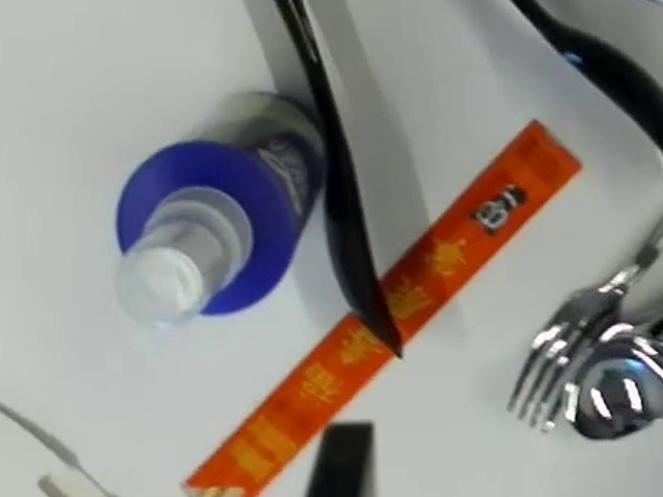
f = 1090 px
Could you estimate how far the spot at pixel x=271, y=59 is from the camera? Give it in m.
~0.449m
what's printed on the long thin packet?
it has yellow chinese-style characters and a small black and white panda-like figure near one end.
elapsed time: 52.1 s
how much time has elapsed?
52.1 s
what depth is the spot at pixel x=577, y=386 at
Give it in m.
~0.452m
Between the orange packet at x=313, y=392 and the spot at pixel x=622, y=67, what's closest to the camera?
the spot at pixel x=622, y=67
What's the depth to the spot at pixel x=386, y=462? Give it in m.
~0.486m
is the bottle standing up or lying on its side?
standing upright
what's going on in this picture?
a white surface seen from above with a blue bottle with a clear top, a long orange packet, black plastic utensils, and a shiny metal fork and spoon.
